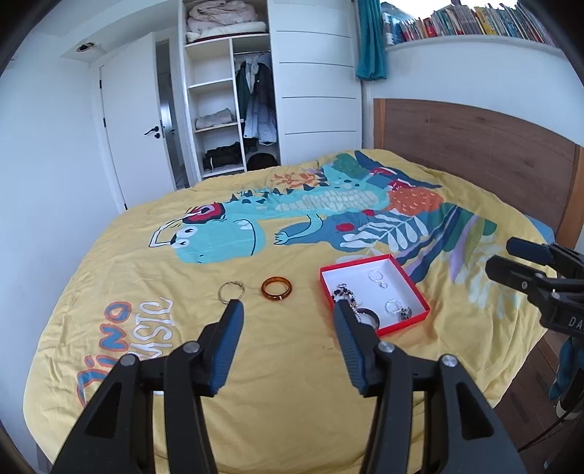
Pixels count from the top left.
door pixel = (135, 127)
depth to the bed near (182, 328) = 0.453 m
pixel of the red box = (419, 297)
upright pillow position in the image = Not found
